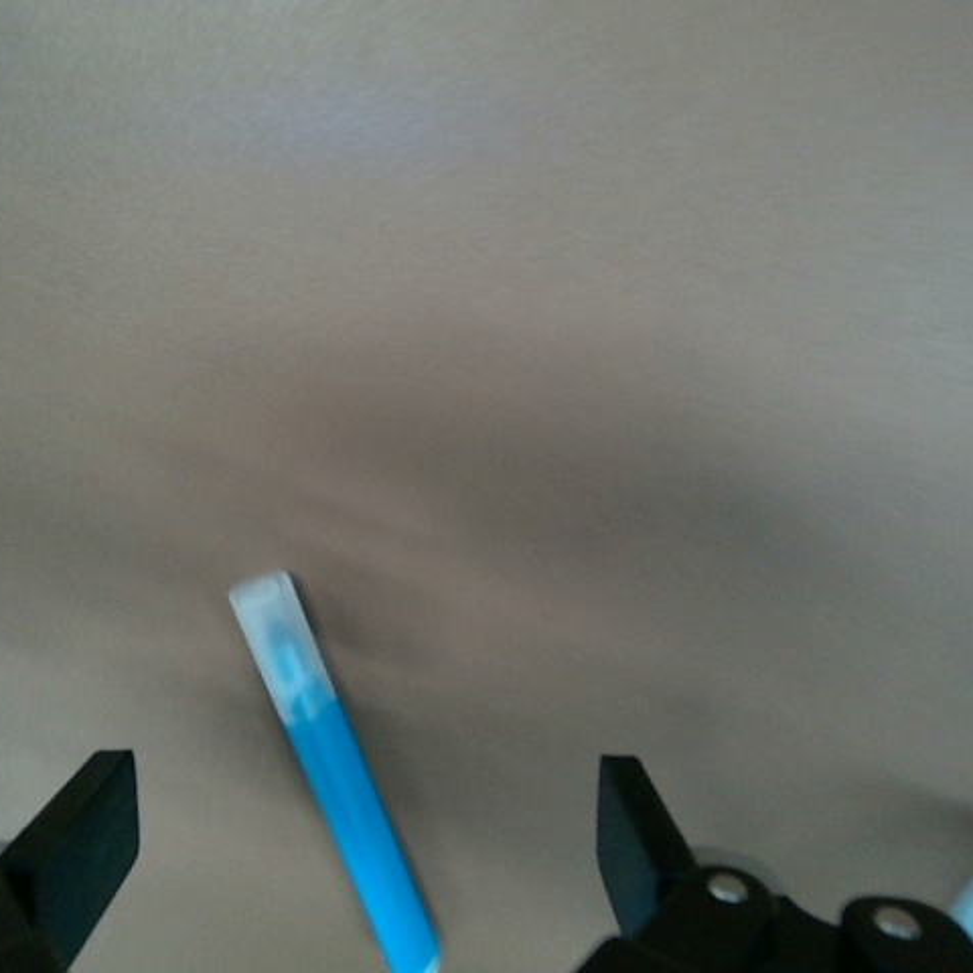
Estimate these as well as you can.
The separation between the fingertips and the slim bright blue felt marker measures 4.4 cm.
